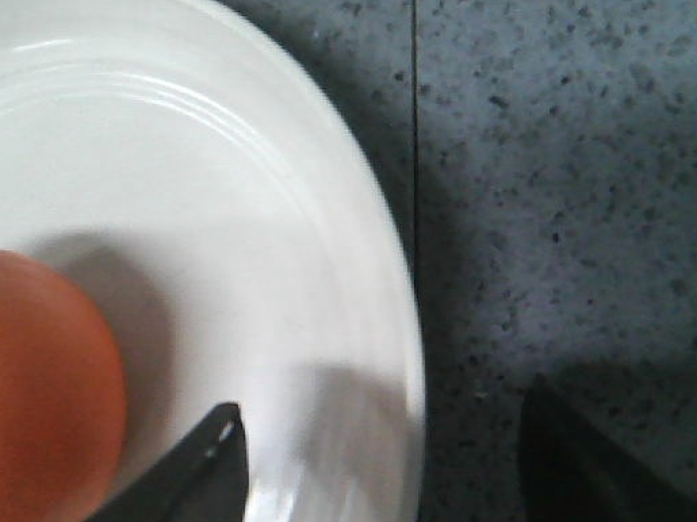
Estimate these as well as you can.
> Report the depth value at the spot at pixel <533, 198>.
14.2 cm.
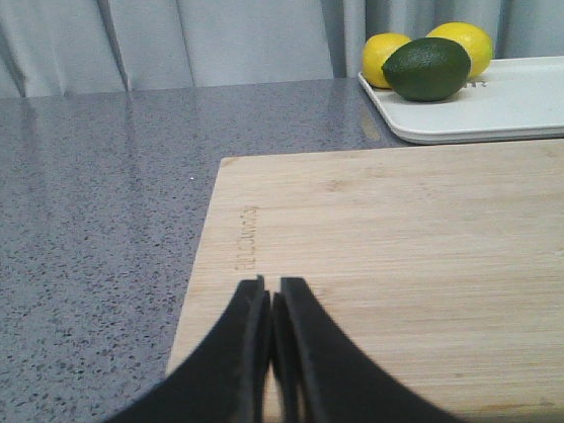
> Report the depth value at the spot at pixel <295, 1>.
61.4 cm.
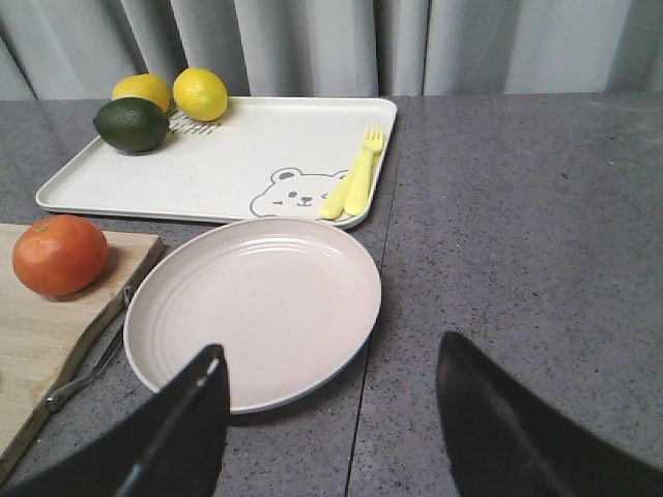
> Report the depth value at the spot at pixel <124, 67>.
76.5 cm.
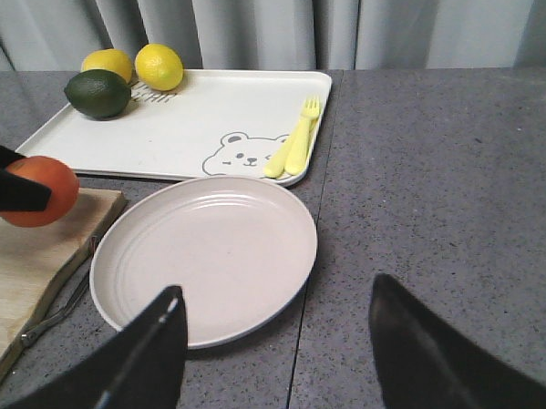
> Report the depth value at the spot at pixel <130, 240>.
43.4 cm.
